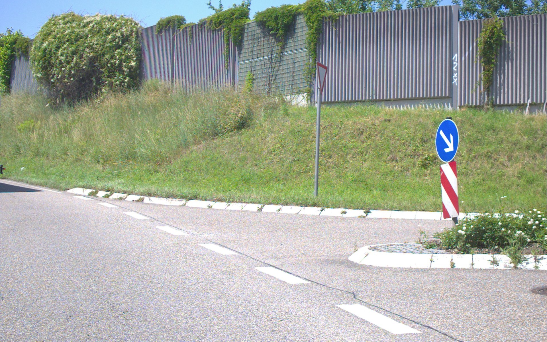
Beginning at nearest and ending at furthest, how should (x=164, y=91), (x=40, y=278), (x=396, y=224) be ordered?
(x=40, y=278) < (x=396, y=224) < (x=164, y=91)

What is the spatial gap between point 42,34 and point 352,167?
33.1 metres

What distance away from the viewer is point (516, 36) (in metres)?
29.6

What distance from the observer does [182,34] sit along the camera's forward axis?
41674 millimetres

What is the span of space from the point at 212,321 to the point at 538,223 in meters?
5.64

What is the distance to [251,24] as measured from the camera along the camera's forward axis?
3695cm

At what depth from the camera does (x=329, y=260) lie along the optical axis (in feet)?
41.5

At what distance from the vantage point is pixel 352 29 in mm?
32428

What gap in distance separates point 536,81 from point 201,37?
51.0ft

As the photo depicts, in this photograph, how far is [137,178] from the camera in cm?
2838

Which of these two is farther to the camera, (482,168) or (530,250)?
(482,168)

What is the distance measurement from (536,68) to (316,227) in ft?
48.1

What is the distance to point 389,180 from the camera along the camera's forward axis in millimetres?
25212

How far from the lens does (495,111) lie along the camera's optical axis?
2875 cm

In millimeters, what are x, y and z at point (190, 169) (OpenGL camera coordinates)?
(-2505, -58, -30075)

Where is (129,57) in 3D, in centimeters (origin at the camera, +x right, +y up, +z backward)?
(-636, 489, -4354)

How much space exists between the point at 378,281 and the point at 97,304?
10.6ft

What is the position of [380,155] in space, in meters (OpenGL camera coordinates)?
(3.01, 0.33, -27.04)

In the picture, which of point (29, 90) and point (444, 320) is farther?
point (29, 90)

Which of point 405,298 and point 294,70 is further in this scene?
point 294,70

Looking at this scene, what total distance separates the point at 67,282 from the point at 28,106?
1585 inches

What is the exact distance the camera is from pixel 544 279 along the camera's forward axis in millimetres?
10871

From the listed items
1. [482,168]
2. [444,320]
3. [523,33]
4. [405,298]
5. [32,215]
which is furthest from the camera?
[523,33]
